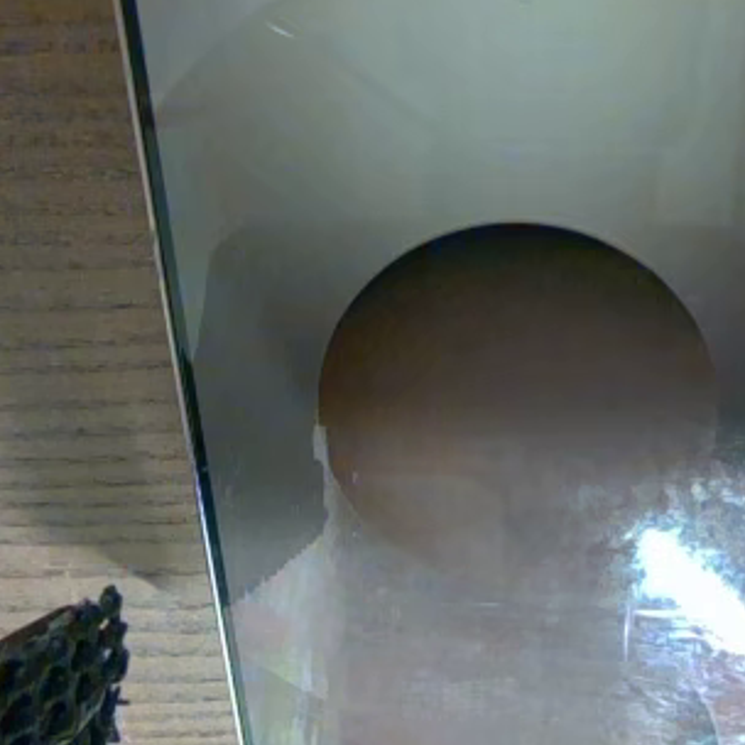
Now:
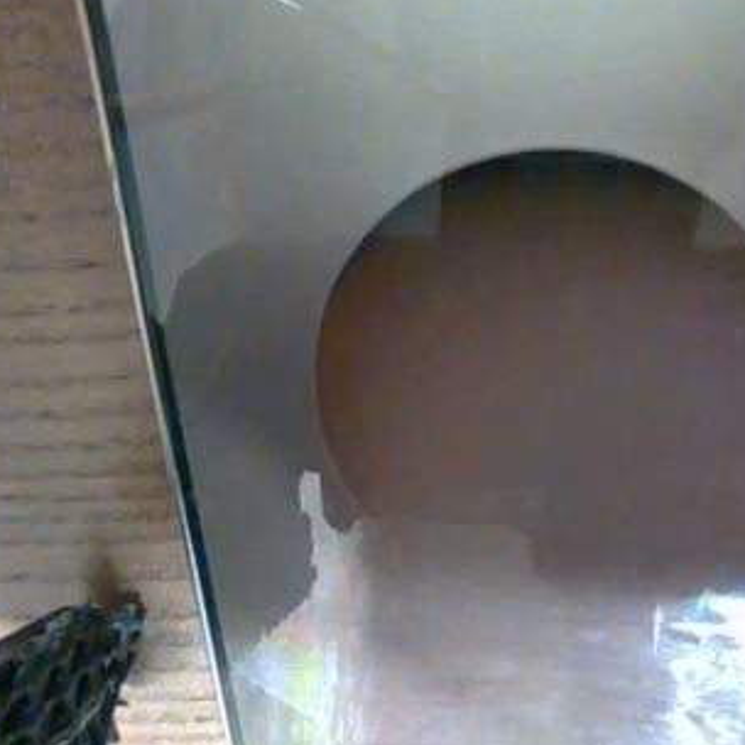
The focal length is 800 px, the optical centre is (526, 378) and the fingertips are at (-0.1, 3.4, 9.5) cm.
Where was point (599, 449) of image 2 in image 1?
[555, 463]
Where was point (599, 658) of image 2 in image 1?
[555, 639]
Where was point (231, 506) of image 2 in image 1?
[245, 502]
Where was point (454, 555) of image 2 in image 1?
[433, 549]
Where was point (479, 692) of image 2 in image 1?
[452, 668]
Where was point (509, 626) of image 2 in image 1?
[479, 611]
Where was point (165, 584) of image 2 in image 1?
[182, 577]
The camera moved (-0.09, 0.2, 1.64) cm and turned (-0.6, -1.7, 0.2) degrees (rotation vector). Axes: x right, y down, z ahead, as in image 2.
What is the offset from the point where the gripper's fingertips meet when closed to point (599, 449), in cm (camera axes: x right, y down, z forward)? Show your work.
Same point in image 1: (555, 463)
Lens distortion: small
Corrected for the turn = (555, 463) rotated by (0.6, 1.7, -0.2) degrees = (579, 455)
Parallax in x = 579 - 599 = -20 px
Pixels from centre = 579 - 526 = 53 px
Depth = (focal length * move right - pixels from centre * move ahead) / parallax = (800 * (-0.09) - 53 * 1.64) / (-20) = (-72 - 86.92) / (-20) = -158.92 / (-20) = 7.9 cm
Right of the camera = (x - centre x) * depth / focal length = (599 - 526) * 7.9 / 800 = 0.7 cm
Down from the camera = (y - centre y) * depth / focal length = (449 - 378) * 7.9 / 800 = 0.7 cm
From the fingertips = (right, down, depth) - fingertips = (0.7, 0.7, 7.9) - (-0.1, 3.4, 9.5) = (0.8, -2.7, -1.6) cm
If I closed now, would that point be between the fingertips? no
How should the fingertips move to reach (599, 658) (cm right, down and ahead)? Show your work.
Same point in image 1: (555, 639)
Lens distortion: small
Corrected for the turn = (555, 639) rotated by (0.6, 1.7, -0.2) degrees = (580, 630)
Parallax in y = 630 - 658 = -28 px
Pixels from centre = 630 - 378 = 252 px
Depth = (focal length * move down - pixels from centre * move ahead) / parallax = (800 * 0.2 - 252 * 1.64) / (-28) = (160 - 413.28) / (-28) = -253.28 / (-28) = 9.0 cm
Right of the camera = (x - centre x) * depth / focal length = (599 - 526) * 9.0 / 800 = 0.8 cm
Down from the camera = (y - centre y) * depth / focal length = (658 - 378) * 9.0 / 800 = 3.1 cm
From the fingertips = (right, down, depth) - fingertips = (0.8, 3.1, 9.0) - (-0.1, 3.4, 9.5) = (0.9, -0.3, -0.5) cm
If I closed now, would that point be between the fingertips? yes
